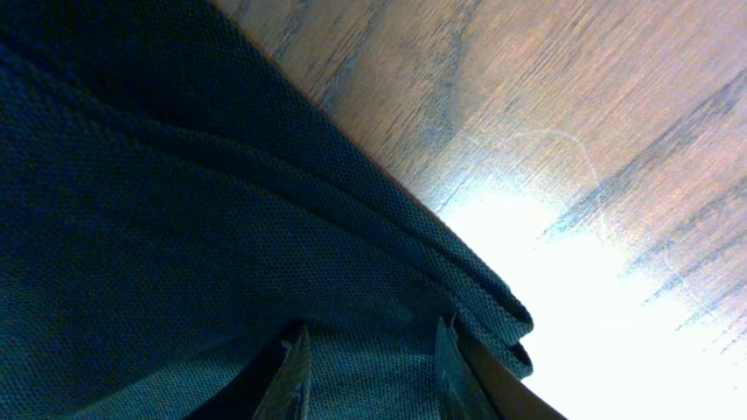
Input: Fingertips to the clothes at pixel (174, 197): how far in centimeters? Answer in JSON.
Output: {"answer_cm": 5.8}
